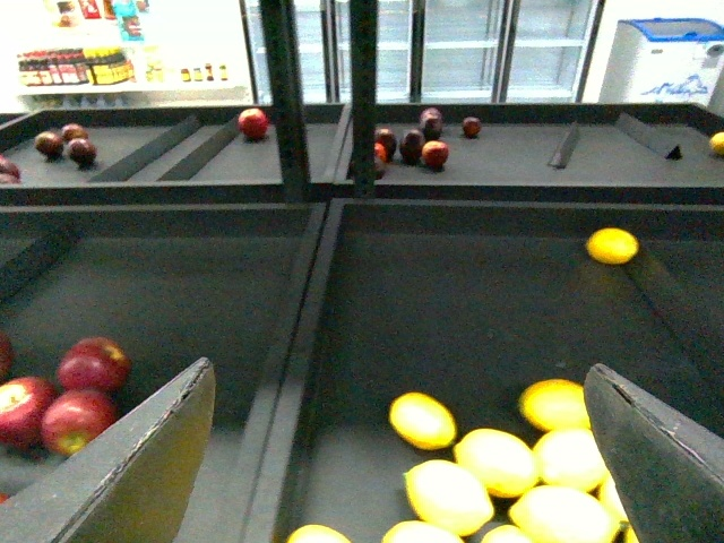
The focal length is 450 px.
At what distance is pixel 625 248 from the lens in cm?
80.7

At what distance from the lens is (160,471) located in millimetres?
77

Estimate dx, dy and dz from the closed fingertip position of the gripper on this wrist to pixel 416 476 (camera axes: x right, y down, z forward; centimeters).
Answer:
(4.5, 17.3, 33.7)

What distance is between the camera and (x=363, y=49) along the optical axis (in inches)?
30.50

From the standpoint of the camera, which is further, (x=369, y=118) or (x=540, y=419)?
(x=369, y=118)

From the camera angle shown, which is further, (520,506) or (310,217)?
(310,217)

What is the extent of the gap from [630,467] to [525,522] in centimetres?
38.3

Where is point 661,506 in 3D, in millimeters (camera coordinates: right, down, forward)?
(52, 40, 78)

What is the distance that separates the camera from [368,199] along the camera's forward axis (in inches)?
36.11

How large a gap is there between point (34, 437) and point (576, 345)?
28.27 inches

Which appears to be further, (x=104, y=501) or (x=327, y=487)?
(x=327, y=487)

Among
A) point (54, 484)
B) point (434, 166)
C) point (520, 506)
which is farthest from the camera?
point (434, 166)

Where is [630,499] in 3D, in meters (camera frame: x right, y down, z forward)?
(0.052, 0.043, 0.086)

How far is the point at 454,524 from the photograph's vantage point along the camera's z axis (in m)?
0.405

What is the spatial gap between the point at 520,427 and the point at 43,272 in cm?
90.3

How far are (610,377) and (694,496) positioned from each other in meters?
0.025

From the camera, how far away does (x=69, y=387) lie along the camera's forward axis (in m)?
0.555

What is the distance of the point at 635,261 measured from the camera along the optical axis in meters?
0.815

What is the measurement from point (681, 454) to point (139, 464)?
0.088 metres

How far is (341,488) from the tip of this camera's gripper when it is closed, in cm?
44.1

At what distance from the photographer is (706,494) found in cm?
6.9

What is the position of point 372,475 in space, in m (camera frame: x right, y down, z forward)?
(0.011, 0.220, 0.497)

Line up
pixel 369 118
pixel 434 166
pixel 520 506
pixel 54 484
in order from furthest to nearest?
pixel 434 166
pixel 369 118
pixel 520 506
pixel 54 484

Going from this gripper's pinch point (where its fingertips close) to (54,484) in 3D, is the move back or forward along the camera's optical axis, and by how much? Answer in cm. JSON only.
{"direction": "back", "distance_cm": 3.7}

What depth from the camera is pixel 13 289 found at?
82.4 cm

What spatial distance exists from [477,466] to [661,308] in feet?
1.564

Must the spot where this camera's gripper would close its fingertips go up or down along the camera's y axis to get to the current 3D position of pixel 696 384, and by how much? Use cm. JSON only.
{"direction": "down", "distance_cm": 12.1}
